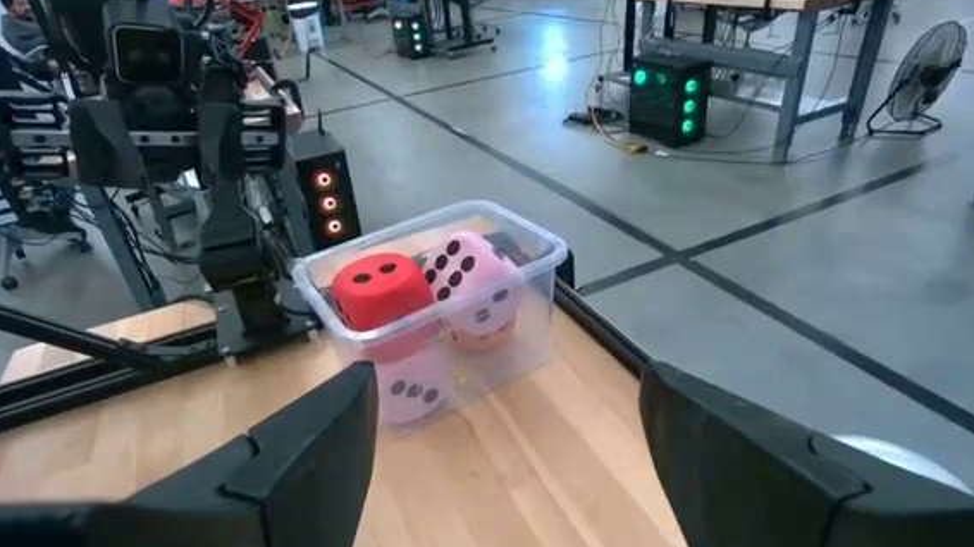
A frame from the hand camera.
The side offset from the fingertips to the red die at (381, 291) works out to 9 cm to the left.
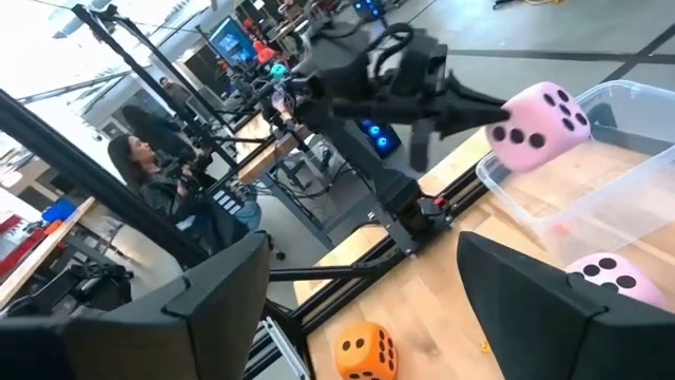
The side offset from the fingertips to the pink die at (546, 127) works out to 22 cm to the right.
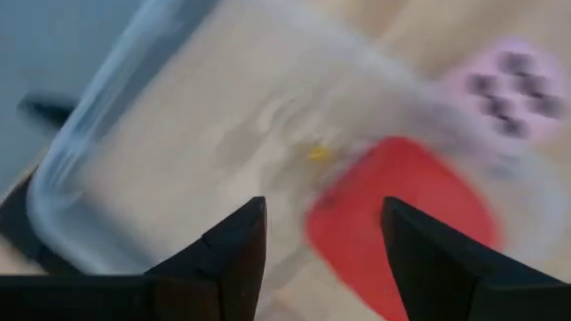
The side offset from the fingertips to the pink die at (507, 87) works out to 20 cm to the right.
